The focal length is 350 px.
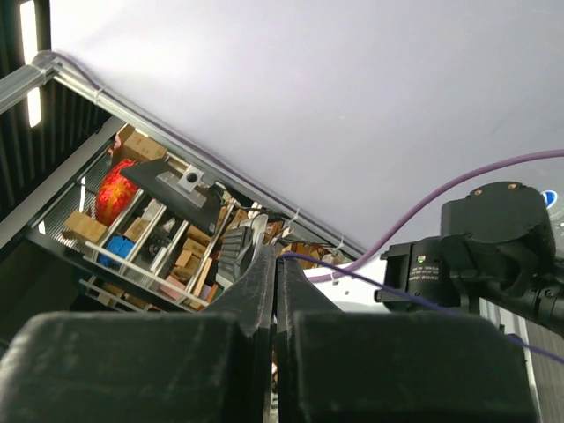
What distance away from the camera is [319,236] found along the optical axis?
822 millimetres

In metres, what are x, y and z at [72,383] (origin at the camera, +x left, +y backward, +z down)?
(0.019, -0.030, 0.015)

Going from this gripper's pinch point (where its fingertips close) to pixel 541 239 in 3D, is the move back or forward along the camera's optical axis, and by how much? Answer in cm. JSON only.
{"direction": "forward", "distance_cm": 6.8}

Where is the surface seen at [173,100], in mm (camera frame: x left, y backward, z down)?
(215, -670, -217)

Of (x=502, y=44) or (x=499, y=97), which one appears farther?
(x=499, y=97)

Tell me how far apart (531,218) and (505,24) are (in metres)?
0.335

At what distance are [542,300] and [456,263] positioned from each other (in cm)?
6.3

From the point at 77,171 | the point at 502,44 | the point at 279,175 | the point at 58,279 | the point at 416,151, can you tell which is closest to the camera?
the point at 502,44

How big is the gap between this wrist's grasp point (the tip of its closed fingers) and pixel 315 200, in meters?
0.630

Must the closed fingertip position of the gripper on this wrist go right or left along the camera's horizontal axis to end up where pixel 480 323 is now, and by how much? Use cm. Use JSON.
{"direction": "right", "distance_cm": 2.2}

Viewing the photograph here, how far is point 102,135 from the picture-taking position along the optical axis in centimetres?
391.1

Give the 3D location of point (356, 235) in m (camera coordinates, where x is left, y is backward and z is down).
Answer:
(-0.175, -0.826, 0.059)

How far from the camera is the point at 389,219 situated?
2.471 feet

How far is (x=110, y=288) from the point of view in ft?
11.388

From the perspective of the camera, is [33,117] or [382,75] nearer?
[382,75]

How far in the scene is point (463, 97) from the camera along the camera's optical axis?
508 mm

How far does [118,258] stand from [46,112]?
1424 mm

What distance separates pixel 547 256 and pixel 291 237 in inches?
25.52

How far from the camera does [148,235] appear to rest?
11.396 ft

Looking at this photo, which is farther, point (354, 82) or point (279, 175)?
point (279, 175)

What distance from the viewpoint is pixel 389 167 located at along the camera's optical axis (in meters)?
0.647

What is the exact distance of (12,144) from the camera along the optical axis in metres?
2.825

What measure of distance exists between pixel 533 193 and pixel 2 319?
4.009 meters

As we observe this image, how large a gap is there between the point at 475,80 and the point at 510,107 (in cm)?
6.9

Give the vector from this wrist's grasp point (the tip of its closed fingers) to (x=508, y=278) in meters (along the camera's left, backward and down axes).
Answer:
(-0.164, -0.096, 0.030)

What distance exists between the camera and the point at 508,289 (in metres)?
0.262

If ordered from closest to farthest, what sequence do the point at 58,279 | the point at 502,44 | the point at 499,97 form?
the point at 502,44 → the point at 499,97 → the point at 58,279
